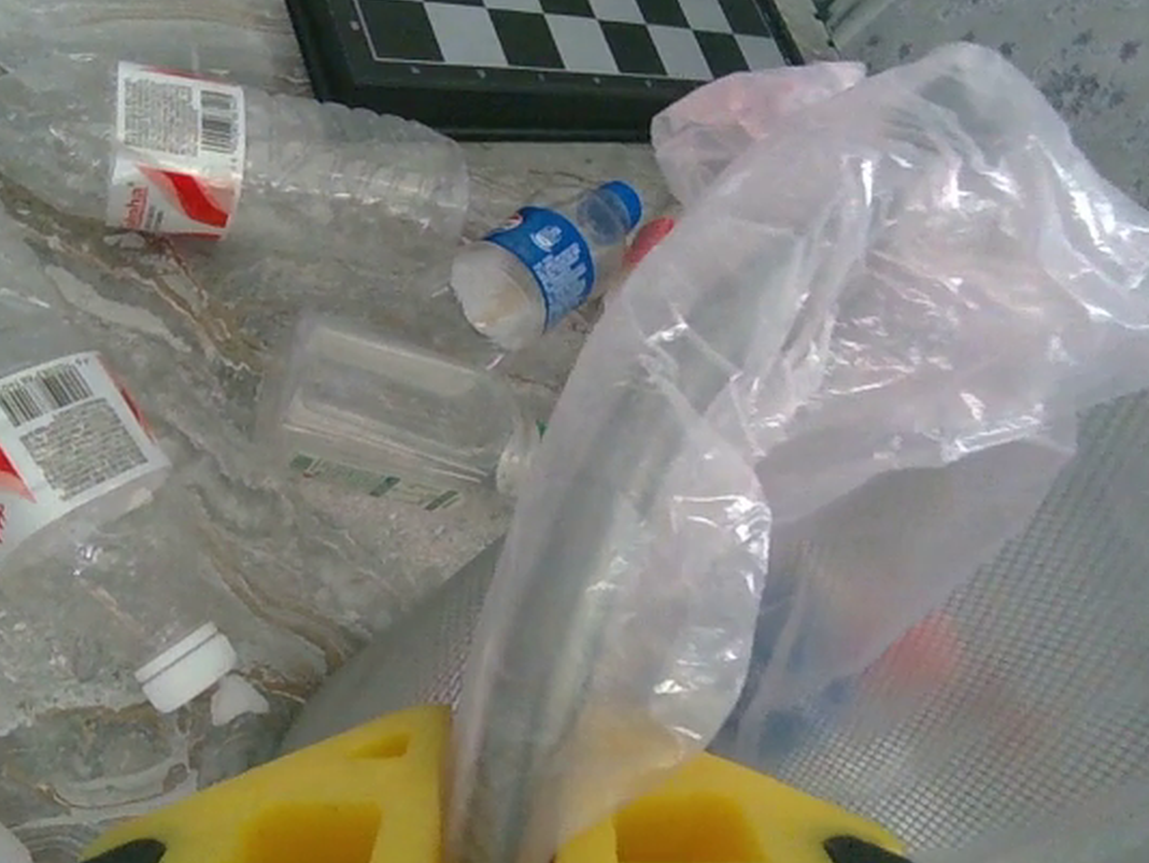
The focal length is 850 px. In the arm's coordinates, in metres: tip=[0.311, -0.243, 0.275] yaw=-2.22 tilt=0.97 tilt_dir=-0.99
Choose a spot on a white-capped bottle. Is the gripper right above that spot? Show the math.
White-capped bottle: at (48, 461)
Where the gripper would land: (489, 753)
Error right in the image ≈ -0.063 m
Error up in the image ≈ 0.098 m
Image right, in the arm's axes = (cos(yaw), sin(yaw)) = (cos(-2.22), sin(-2.22)) = (-0.605, -0.797)
Image up, in the arm's axes = (-sin(yaw), cos(yaw)) = (0.797, -0.605)
Move = error right * image right + error up * image up = -0.063 * (-0.605, -0.797) + 0.098 * (0.797, -0.605) = (0.116, -0.009) m
Target = tip + move = (0.311, -0.243) + (0.116, -0.009) = (0.427, -0.252) m
Length of the move = sqrt(0.116^2 + (-0.009)^2) = 0.116 m
Lined up (within 0.02 m)? 0.116 >= 0.02, so no
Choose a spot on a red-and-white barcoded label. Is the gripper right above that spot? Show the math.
Red-and-white barcoded label: at (181, 123)
Where the gripper would land: (489, 753)
Error right in the image ≈ -0.044 m
Error up in the image ≈ 0.244 m
Image right, in the arm's axes = (cos(yaw), sin(yaw)) = (cos(-2.22), sin(-2.22)) = (-0.605, -0.797)
Image up, in the arm's axes = (-sin(yaw), cos(yaw)) = (0.797, -0.605)
Move = error right * image right + error up * image up = -0.044 * (-0.605, -0.797) + 0.244 * (0.797, -0.605) = (0.221, -0.113) m
Target = tip + move = (0.311, -0.243) + (0.221, -0.113) = (0.532, -0.356) m
Length of the move = sqrt(0.221^2 + (-0.113)^2) = 0.248 m
Lined up (within 0.02 m)? 0.248 >= 0.02, so no
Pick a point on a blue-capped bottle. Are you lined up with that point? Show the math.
Blue-capped bottle: at (556, 252)
Where the gripper would land: (489, 753)
Error right in the image ≈ 0.127 m
Error up in the image ≈ 0.240 m
Image right, in the arm's axes = (cos(yaw), sin(yaw)) = (cos(-2.22), sin(-2.22)) = (-0.605, -0.797)
Image up, in the arm's axes = (-sin(yaw), cos(yaw)) = (0.797, -0.605)
Move = error right * image right + error up * image up = 0.127 * (-0.605, -0.797) + 0.240 * (0.797, -0.605) = (0.114, -0.246) m
Target = tip + move = (0.311, -0.243) + (0.114, -0.246) = (0.425, -0.489) m
Length of the move = sqrt(0.114^2 + (-0.246)^2) = 0.271 m
Lined up (within 0.02 m)? 0.271 >= 0.02, so no
